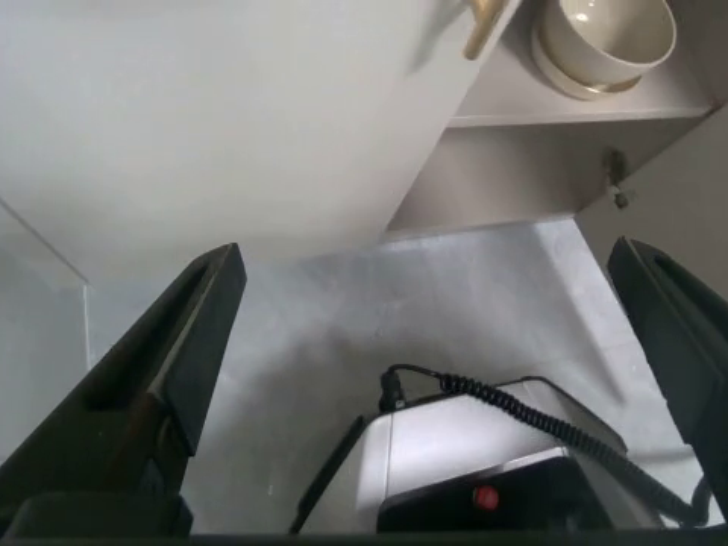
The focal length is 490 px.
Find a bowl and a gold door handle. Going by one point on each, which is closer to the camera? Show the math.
Bowl: pixel (610, 37), depth ~ 55.6 cm
Gold door handle: pixel (483, 28), depth ~ 30.1 cm
Comparison: 30.1 < 55.6
Closer to the camera: gold door handle
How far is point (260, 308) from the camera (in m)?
0.77
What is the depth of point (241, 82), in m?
0.33
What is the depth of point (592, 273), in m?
0.96
